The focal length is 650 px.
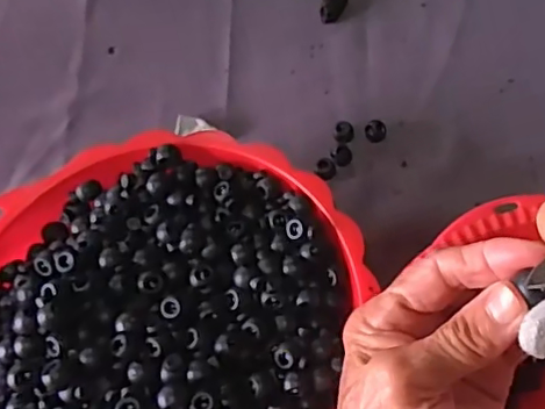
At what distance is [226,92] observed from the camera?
20.71 inches

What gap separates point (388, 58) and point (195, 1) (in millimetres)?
170

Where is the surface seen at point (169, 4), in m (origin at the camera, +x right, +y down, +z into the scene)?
(-0.082, -0.167, 0.567)

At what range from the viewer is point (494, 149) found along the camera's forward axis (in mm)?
464

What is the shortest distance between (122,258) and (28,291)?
0.170 ft

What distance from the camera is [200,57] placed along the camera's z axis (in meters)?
0.543

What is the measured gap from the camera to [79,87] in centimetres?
55.1

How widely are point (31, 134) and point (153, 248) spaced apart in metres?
0.192

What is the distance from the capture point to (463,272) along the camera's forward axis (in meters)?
0.229

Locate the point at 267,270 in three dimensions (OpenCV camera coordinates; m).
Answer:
(-0.001, 0.038, 0.380)

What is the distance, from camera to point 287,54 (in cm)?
52.8

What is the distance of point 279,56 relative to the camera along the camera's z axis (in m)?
0.529

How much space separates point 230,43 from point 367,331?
1.172ft

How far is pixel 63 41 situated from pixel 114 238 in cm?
23.3

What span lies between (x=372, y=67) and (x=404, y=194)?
0.113 metres

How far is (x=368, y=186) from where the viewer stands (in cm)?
46.9

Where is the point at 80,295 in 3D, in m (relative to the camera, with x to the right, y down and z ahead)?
(-0.104, 0.051, 0.392)

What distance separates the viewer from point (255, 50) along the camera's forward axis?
0.536 m
